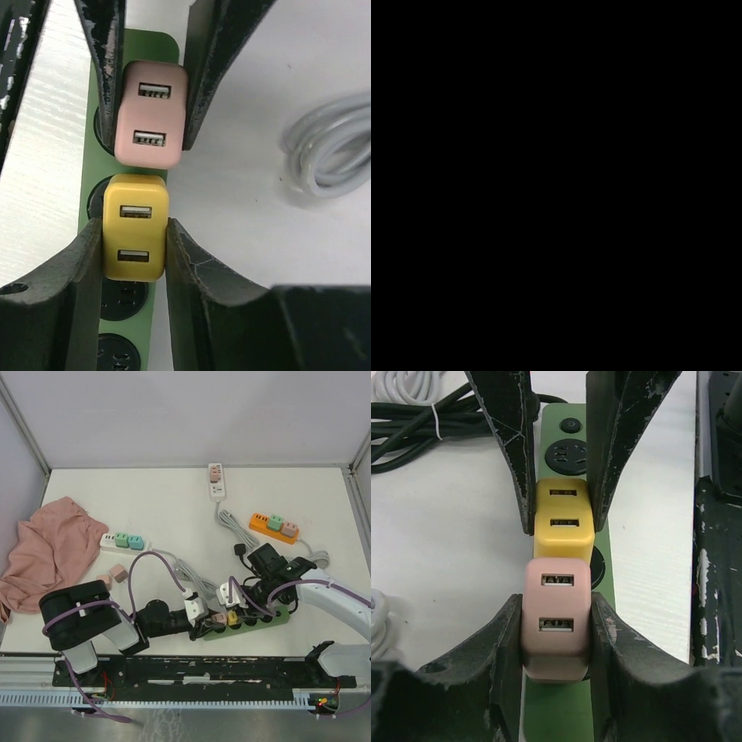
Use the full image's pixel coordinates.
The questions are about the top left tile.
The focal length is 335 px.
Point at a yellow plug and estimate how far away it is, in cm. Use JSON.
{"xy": [136, 209], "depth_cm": 13.0}
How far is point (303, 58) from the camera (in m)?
0.205
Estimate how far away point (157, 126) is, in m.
0.125
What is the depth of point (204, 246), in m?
0.220
